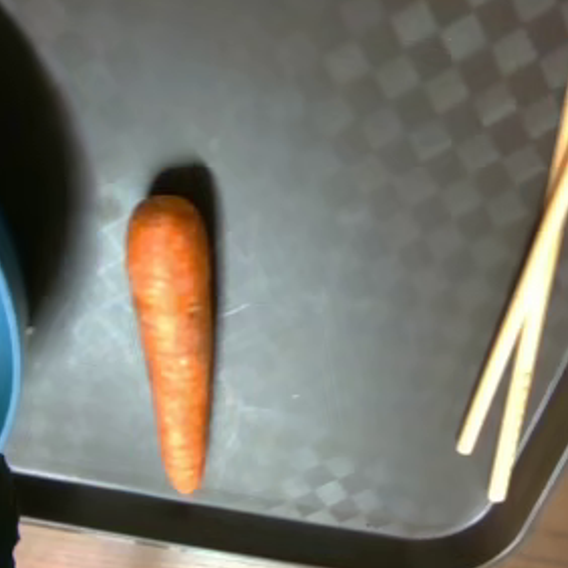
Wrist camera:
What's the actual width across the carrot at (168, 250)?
About 0.9 in across.
